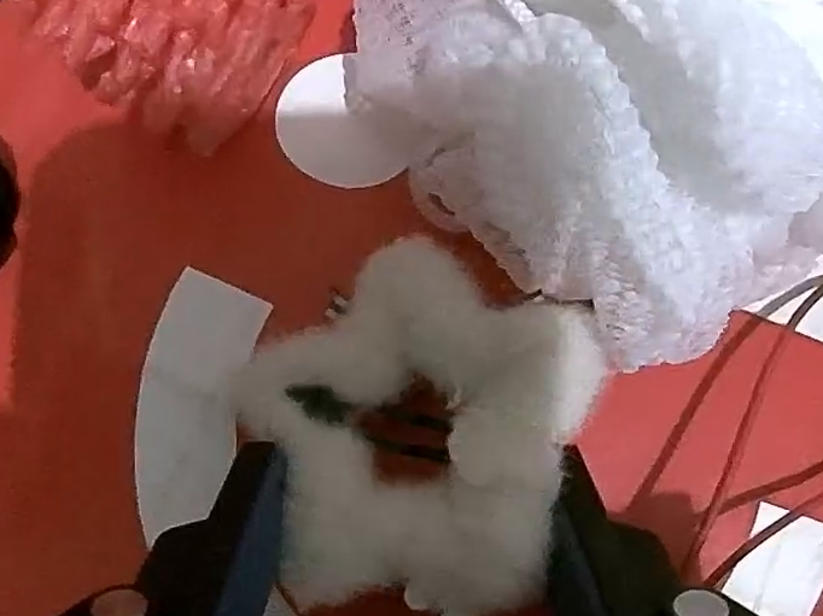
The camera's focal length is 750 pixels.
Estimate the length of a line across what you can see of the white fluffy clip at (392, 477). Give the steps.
Actual span ≈ 5.7 cm
Endpoints: (357, 595), (457, 262)
Span in pixels = √((457 − 357)² + (595 − 262)²) = 348 px
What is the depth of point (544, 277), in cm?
11.2
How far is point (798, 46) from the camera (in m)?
0.081
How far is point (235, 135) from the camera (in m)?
0.149
